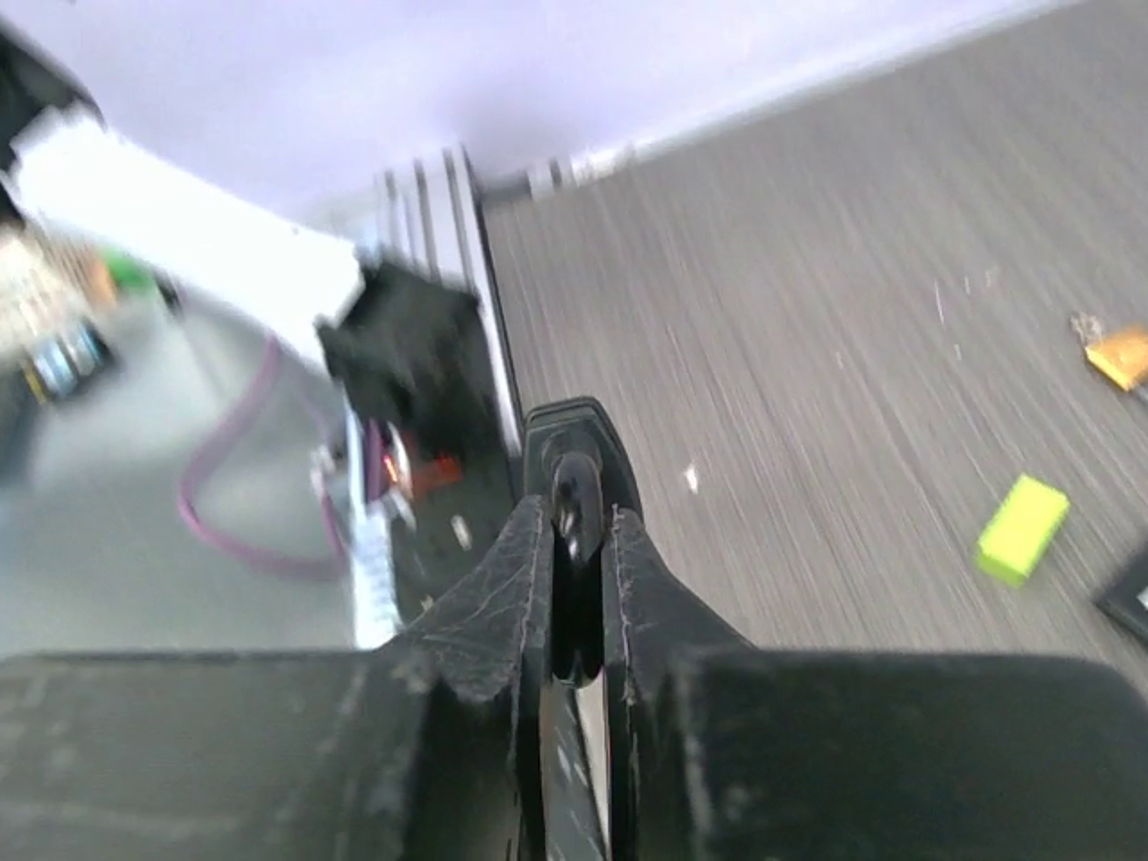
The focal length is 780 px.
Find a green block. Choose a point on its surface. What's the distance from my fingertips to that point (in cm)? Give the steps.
Where the fingertips would meet: pixel (582, 520), depth ≈ 14.9 cm
Green block: pixel (1028, 519), depth ≈ 40.4 cm
Forward = object depth − fingertip depth = 40.4 − 14.9 = 25.5 cm
Right of the fingertips ≈ 22.9 cm
Down from the fingertips ≈ 2.9 cm
Straight-line distance = √(forward² + right² + down²) = √(25.5² + 22.9² + 2.9²) = 34.4 cm
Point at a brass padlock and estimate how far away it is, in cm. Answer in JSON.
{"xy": [1129, 354], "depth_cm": 45.3}
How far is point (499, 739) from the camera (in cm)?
6.3
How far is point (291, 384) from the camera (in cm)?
61.9
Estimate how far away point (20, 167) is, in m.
0.415
